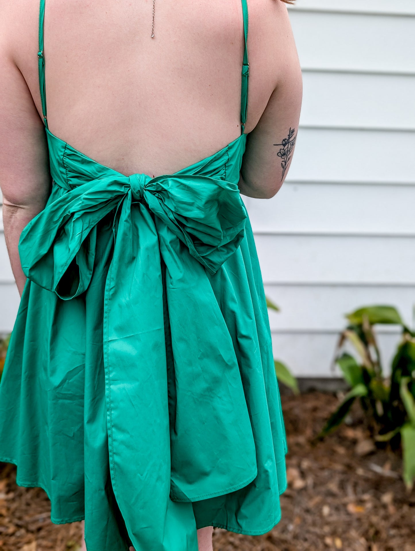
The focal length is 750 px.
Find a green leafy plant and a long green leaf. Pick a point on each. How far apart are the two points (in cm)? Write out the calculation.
Green leafy plant: at (378, 387), depth: about 162.5 cm
Long green leaf: at (343, 409), depth: about 161.8 cm
Offset across the image: about 9.0 cm
Depth offset = 162.5 - 161.8 = 0.7 cm
Total distance = sqrt(offset across the image^2 + depth offset^2) = sqrt(9.0^2 + 0.7^2) = 9.0 cm
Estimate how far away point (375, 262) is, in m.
1.827
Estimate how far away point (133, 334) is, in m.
0.915
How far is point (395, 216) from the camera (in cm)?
178.9
